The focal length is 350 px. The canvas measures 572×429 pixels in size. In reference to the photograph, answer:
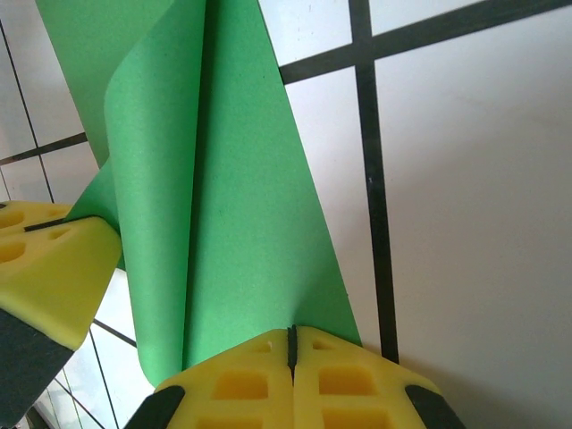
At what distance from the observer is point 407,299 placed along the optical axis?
0.070 meters

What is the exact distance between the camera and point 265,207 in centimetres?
8.8

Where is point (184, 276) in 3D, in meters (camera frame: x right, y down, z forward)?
(-0.032, 0.018, 0.110)

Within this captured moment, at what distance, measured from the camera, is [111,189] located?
0.114 metres

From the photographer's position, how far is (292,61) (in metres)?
0.073

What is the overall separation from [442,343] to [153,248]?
76 mm

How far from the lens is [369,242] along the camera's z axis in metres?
0.073

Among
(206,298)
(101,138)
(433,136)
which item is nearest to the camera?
(433,136)

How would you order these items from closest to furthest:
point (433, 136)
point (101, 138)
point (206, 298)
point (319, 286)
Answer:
point (433, 136), point (319, 286), point (206, 298), point (101, 138)

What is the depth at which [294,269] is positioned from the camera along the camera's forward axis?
88 mm

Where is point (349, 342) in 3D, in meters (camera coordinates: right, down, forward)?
(0.014, 0.028, 0.079)

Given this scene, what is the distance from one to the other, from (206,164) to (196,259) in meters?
0.033

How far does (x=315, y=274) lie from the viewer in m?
0.084

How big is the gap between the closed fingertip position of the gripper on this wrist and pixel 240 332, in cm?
2.2

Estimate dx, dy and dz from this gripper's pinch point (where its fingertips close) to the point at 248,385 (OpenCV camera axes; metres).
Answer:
(-0.010, 0.000, -0.021)

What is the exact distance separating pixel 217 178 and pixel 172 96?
0.081ft

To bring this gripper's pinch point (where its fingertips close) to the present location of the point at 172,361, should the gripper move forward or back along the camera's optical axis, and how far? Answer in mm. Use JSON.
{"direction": "forward", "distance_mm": 31}

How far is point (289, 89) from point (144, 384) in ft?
0.562

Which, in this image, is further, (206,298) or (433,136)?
(206,298)

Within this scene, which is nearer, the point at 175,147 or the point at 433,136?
the point at 433,136

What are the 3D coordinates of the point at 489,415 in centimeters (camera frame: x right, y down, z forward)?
(3.8, 3.7, 6.5)

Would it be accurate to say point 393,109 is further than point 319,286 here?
No

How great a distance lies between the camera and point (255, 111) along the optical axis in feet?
0.268

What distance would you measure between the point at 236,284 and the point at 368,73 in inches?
2.65

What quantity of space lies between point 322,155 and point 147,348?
0.091 m

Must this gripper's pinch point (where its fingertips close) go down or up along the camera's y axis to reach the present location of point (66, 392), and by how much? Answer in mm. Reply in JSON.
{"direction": "down", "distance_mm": 122}

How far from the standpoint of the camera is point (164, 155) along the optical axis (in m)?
0.085
